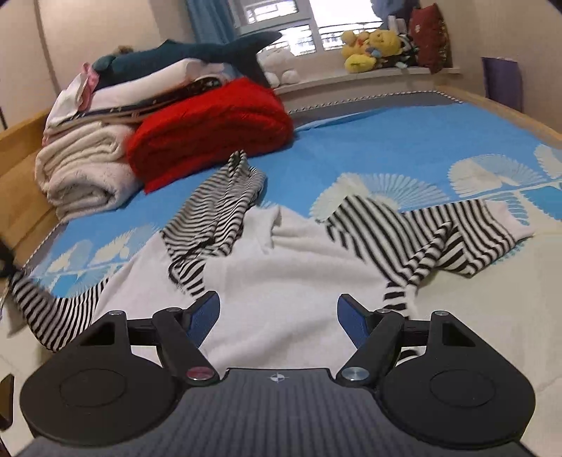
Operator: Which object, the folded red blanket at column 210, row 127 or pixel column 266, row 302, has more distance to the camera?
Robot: I think the folded red blanket at column 210, row 127.
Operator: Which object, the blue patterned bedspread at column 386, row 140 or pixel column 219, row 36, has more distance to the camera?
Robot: I think pixel column 219, row 36.
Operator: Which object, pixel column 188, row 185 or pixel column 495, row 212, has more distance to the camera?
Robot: I think pixel column 188, row 185.
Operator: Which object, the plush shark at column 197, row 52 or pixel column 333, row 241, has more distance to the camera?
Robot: I think the plush shark at column 197, row 52.
